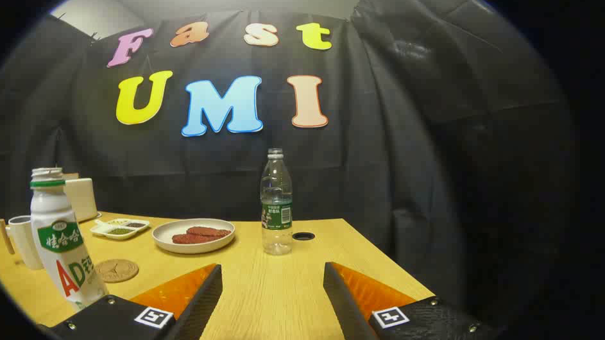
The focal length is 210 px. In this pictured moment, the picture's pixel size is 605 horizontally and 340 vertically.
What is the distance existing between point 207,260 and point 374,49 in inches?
45.60

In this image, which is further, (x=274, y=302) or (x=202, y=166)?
(x=202, y=166)

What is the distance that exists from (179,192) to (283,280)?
64.9cm

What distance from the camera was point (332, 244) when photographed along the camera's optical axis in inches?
16.71

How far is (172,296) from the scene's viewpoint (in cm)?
7.6

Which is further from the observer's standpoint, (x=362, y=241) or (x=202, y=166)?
(x=202, y=166)

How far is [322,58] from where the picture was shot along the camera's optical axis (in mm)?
869

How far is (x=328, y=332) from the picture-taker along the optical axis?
0.479 ft

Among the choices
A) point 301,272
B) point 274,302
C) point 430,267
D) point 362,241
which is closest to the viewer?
point 274,302

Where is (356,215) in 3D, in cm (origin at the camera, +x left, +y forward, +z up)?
(-21.8, 80.1, -20.2)

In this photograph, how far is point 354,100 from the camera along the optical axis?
84.3cm

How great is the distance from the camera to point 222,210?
75.0 cm

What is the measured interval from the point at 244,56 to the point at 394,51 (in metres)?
0.692

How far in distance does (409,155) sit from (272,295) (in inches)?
27.91

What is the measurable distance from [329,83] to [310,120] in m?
0.231

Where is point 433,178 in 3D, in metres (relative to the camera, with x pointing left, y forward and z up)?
(-0.480, 0.660, -0.026)

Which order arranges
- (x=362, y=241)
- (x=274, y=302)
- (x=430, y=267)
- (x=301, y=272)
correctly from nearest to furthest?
(x=274, y=302)
(x=301, y=272)
(x=362, y=241)
(x=430, y=267)

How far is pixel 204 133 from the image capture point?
0.757 metres

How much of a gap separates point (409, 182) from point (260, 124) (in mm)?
615

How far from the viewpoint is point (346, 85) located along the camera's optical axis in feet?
2.810

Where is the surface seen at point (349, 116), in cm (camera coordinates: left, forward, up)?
(-20.0, 84.6, 25.8)

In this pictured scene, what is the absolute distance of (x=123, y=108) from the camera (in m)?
0.693

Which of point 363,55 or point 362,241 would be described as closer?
point 362,241
